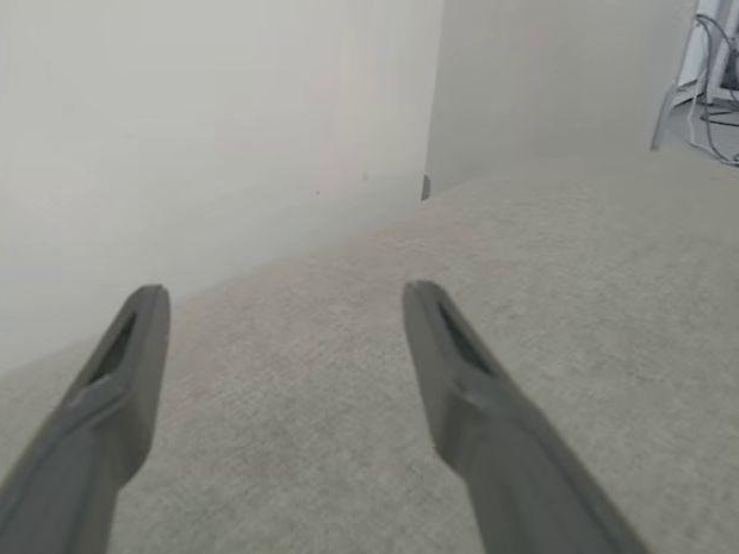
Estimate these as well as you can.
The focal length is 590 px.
* **the point at (x=12, y=311) depth estimate:** 0.36 metres.
* **closer: the point at (x=22, y=496) or the point at (x=57, y=91):** The point at (x=22, y=496).
* **the point at (x=377, y=449) camera distance:** 0.20 metres.
* **distance from camera to the point at (x=203, y=55):** 0.39 metres.
* **the point at (x=415, y=266) vs the point at (x=547, y=474) farther:** The point at (x=415, y=266).
* **direct distance the point at (x=415, y=266)–the point at (x=203, y=55):** 0.22 metres.
* **d(the point at (x=22, y=496), the point at (x=57, y=91)):** 0.33 metres.
